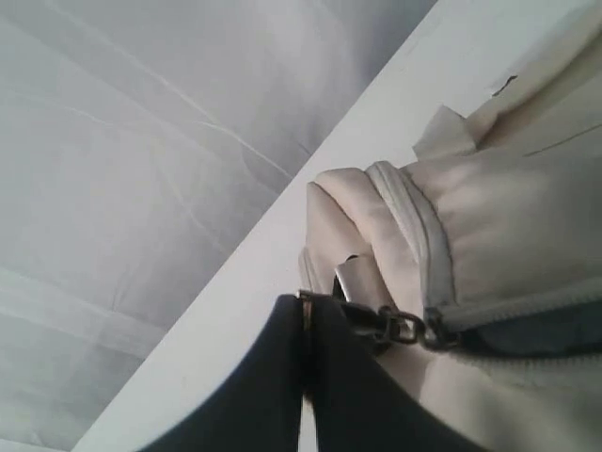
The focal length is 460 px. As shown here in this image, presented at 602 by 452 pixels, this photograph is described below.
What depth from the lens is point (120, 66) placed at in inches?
21.57

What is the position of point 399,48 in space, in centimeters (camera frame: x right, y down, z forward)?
(14.3, -22.4, 66.7)

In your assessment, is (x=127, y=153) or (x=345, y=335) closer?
(x=345, y=335)

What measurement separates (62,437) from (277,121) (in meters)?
0.634

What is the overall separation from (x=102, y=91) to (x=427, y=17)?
431 mm

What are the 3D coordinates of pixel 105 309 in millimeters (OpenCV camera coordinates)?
(-287, 155, 692)

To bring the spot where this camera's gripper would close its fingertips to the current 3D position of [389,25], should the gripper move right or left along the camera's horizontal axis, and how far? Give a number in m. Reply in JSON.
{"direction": "right", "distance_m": 0.124}

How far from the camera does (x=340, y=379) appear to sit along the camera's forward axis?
0.078 m

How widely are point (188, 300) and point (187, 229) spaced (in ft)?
0.432

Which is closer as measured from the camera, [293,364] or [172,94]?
[293,364]

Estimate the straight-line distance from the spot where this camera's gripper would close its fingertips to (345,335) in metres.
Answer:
0.029

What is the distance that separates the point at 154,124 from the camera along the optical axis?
0.592 meters

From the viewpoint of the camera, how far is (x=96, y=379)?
74.5cm

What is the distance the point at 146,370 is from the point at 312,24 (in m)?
0.554

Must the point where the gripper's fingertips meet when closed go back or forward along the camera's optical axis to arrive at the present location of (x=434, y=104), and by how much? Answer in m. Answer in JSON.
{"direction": "forward", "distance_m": 0.390}

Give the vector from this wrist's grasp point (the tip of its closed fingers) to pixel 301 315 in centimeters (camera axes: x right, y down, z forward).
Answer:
(-0.1, -0.7, -1.7)

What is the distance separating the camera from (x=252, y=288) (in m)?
0.612

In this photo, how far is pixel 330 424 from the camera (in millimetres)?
70

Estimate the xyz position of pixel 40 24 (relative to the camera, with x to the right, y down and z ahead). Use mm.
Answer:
(-276, -192, 500)

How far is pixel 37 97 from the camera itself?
53.1cm

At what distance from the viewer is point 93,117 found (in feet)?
1.846

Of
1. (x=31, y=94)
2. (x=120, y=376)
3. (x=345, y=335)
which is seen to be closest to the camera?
(x=345, y=335)

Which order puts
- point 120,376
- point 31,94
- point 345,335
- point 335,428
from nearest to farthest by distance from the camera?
point 335,428 < point 345,335 < point 31,94 < point 120,376

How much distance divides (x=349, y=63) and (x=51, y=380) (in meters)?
0.651

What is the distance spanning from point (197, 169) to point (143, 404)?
338 millimetres

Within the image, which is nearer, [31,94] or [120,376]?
[31,94]

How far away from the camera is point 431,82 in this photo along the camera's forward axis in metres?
0.537
